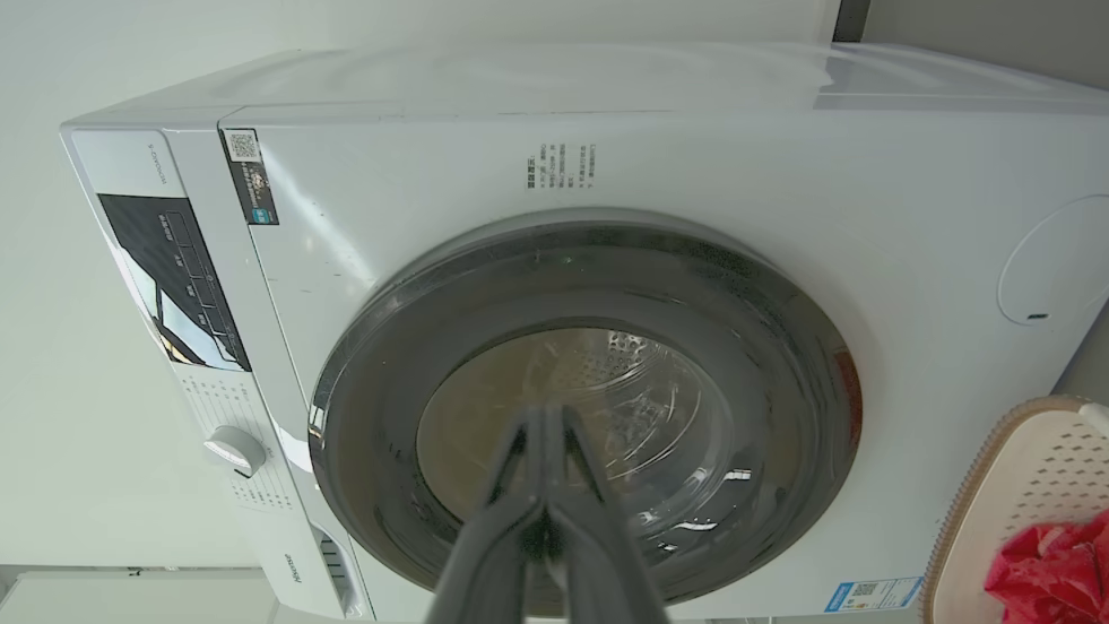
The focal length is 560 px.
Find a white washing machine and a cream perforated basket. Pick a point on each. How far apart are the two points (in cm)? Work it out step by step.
White washing machine: at (770, 247), depth ≈ 42.2 cm
Cream perforated basket: at (1076, 459), depth ≈ 44.3 cm
Offset in the image plane ≈ 31.5 cm
Depth offset = 44.3 - 42.2 = 2.1 cm
Total distance = sqrt(offset in the image plane^2 + depth offset^2) = sqrt(31.5^2 + 2.1^2) = 31.6 cm
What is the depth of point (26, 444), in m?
1.29
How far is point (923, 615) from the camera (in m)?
0.53
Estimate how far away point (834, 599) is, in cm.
71.5
